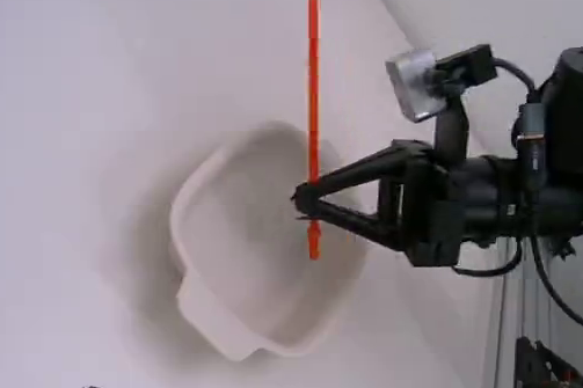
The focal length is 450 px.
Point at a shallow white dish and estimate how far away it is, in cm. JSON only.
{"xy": [253, 291], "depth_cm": 34.3}
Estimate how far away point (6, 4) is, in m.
0.290
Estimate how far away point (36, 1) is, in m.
0.306
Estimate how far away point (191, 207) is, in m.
0.316
